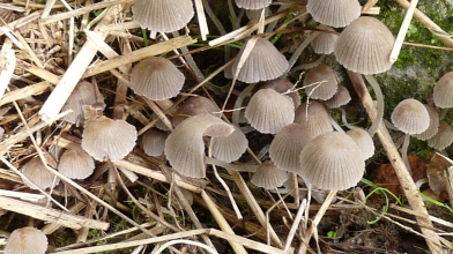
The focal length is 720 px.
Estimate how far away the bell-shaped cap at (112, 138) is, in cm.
31.5
